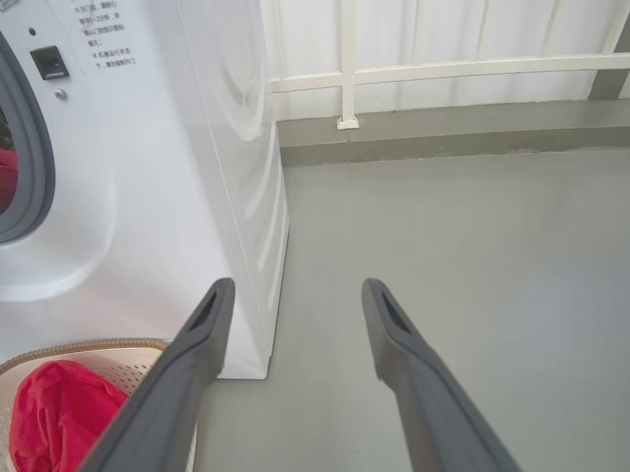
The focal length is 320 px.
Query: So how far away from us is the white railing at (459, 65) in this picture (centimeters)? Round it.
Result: Estimated at 114 cm.
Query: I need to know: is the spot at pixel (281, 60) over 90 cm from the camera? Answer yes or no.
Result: yes
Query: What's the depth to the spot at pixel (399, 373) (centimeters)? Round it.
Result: 8 cm, roughly.
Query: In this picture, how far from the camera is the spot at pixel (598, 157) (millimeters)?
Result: Depth: 1048 mm.
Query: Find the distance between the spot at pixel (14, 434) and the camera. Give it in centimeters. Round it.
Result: It's about 34 cm away.
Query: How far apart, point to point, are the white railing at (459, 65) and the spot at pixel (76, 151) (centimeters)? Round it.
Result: The distance is about 120 cm.
